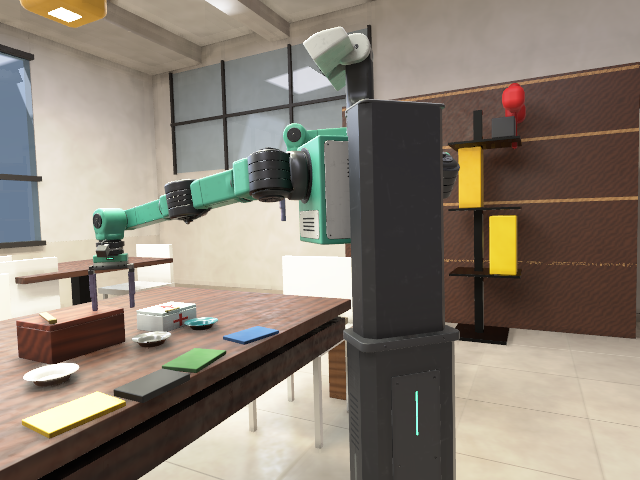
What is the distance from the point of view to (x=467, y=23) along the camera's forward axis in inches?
179.11

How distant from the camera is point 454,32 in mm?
4614

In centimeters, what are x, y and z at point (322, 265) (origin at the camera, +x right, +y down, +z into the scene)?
(1.4, 14.2, 236.4)

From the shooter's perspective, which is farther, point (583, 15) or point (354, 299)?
point (583, 15)

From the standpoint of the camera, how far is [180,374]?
34.38 inches

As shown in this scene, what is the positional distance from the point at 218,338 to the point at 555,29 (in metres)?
4.630

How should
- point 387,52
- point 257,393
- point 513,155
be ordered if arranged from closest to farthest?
point 257,393 → point 513,155 → point 387,52

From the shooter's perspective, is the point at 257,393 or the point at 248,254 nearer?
the point at 257,393

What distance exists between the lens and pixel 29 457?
0.608 metres

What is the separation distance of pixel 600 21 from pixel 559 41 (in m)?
0.358

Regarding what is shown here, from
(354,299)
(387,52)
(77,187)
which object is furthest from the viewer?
(77,187)

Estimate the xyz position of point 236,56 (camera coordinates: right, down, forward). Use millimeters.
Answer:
(-1166, -2562, 5919)

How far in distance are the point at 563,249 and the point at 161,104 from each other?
5.867m

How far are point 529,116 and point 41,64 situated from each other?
553.9 cm

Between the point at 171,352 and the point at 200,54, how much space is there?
19.949ft

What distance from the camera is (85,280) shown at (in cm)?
327.8

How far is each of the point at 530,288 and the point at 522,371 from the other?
119.6 cm

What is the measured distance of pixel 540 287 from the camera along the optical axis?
380.6 cm

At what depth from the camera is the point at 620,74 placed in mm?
3445

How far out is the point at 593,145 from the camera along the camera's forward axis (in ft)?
11.675

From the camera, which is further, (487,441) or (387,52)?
(387,52)

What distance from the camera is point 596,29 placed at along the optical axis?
13.257 feet

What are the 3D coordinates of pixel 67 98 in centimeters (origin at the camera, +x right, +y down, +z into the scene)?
(-325.1, -182.2, 545.8)
